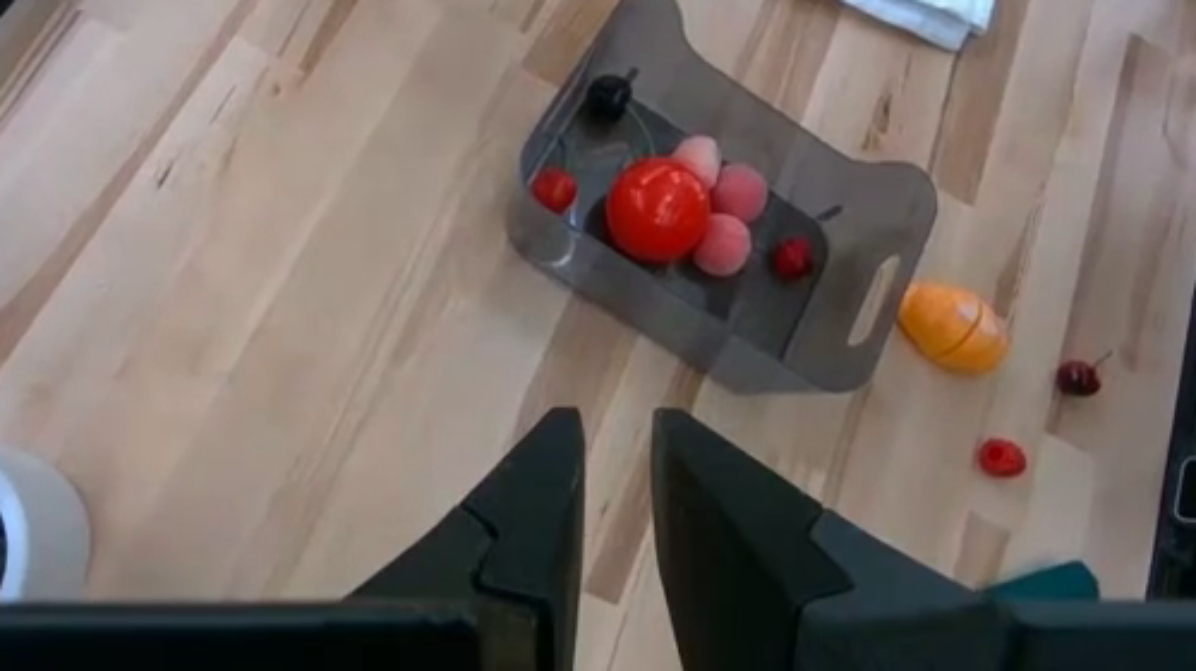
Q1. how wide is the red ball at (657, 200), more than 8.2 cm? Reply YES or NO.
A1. NO

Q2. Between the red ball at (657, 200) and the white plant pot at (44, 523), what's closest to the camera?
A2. The white plant pot

